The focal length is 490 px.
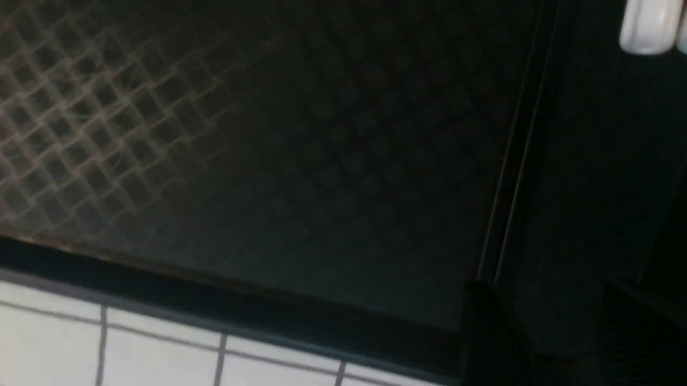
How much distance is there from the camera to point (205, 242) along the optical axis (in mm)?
180

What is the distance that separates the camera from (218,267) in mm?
182

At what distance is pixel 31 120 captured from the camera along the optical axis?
17.3cm

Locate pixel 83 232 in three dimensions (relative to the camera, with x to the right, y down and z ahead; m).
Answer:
(-0.097, 0.013, 0.182)

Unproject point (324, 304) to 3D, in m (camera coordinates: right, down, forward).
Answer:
(-0.007, 0.041, 0.186)

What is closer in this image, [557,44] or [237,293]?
[557,44]

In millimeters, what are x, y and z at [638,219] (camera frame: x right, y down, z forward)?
(104, 8, 172)

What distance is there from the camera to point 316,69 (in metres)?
0.16

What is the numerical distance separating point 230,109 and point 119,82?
0.128ft

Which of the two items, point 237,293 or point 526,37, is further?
point 237,293

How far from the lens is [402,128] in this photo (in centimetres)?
16.8

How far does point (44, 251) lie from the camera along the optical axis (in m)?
0.19

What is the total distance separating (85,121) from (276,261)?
0.08 m

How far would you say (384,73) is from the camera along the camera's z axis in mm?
163

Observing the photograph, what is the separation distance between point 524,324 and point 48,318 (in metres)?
0.19

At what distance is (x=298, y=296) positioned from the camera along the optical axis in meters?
0.18

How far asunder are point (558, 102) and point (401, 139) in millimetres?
53

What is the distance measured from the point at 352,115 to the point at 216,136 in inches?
1.90

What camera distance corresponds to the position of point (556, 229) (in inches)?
6.87

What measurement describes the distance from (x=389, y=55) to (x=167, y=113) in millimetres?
79
